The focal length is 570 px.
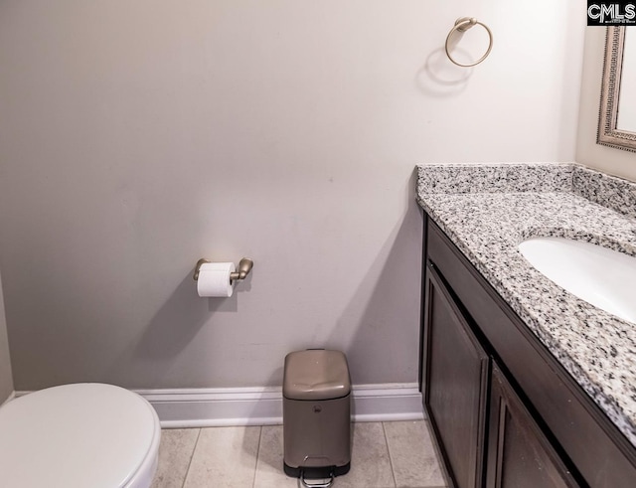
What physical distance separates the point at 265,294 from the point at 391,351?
1.57ft

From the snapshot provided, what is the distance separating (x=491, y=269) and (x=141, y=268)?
121cm

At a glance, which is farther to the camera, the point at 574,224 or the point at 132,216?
the point at 132,216

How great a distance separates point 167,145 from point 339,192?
0.55m

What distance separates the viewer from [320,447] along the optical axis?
1716 mm

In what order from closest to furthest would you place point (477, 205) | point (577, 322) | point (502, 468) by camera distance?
1. point (577, 322)
2. point (502, 468)
3. point (477, 205)

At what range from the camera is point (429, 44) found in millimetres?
1685

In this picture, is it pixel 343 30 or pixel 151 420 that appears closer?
pixel 151 420

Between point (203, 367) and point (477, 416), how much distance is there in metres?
1.06

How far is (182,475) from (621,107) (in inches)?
65.0

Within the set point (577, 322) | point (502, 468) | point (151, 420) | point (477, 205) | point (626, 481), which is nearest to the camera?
point (626, 481)

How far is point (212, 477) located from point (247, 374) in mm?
356

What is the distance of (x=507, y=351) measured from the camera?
1025 mm

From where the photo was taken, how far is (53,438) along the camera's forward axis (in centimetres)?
123

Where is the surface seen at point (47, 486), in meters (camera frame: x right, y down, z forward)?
(-0.52, 0.46, 1.09)

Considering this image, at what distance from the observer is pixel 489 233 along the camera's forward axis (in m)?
1.29

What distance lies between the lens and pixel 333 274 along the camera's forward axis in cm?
188

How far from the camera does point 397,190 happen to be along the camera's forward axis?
180cm

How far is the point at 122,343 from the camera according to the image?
1.93m

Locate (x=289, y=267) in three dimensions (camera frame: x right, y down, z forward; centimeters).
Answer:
(-9, 8, 187)

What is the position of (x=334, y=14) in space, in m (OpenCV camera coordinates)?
(0.05, -0.67, 1.66)

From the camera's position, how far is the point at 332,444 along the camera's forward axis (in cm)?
172

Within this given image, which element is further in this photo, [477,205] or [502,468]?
[477,205]
